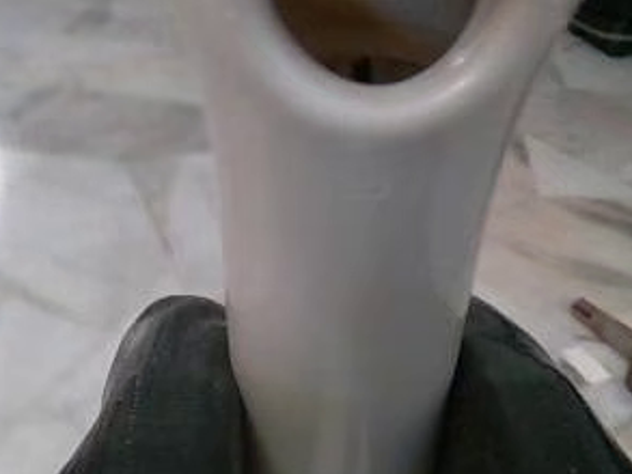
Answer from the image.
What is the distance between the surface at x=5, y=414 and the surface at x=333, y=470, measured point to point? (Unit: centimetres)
111.4
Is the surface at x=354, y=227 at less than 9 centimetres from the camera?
yep
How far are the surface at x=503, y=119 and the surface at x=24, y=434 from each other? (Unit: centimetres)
110.4
